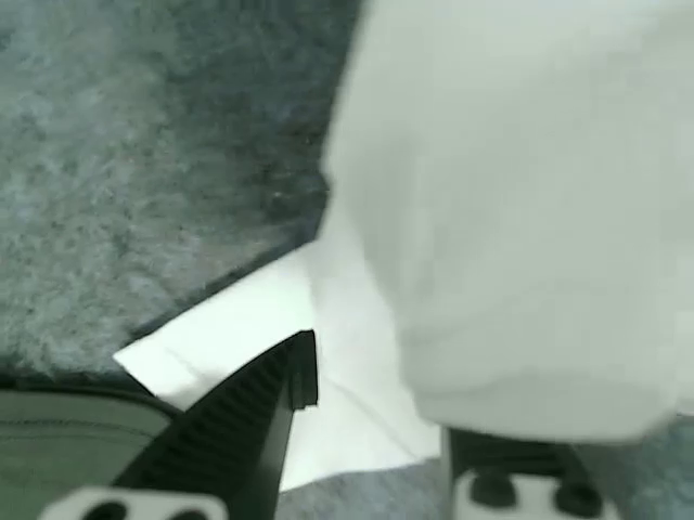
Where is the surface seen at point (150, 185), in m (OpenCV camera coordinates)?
(-0.059, -0.023, 0.149)

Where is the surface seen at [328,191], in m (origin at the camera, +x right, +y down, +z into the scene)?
(-0.005, -0.021, 0.148)

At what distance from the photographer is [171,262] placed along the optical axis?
0.515 ft

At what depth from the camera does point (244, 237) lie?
6.05 inches

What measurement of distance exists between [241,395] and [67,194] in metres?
0.093

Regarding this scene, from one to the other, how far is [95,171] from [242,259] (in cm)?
5.1

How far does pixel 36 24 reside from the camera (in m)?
0.135

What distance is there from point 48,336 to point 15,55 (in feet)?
0.292

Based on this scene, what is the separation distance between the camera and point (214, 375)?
17.0 centimetres

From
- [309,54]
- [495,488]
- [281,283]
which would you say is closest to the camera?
[495,488]

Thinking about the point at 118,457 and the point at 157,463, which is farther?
the point at 118,457

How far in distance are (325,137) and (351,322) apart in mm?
60

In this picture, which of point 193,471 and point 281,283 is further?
point 281,283

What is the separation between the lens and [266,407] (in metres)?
0.102

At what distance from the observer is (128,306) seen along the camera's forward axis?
162 mm

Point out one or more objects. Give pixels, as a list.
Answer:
- white shirt [510, 218]

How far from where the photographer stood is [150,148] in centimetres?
14.6

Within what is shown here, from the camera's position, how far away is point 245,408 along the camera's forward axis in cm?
10.1
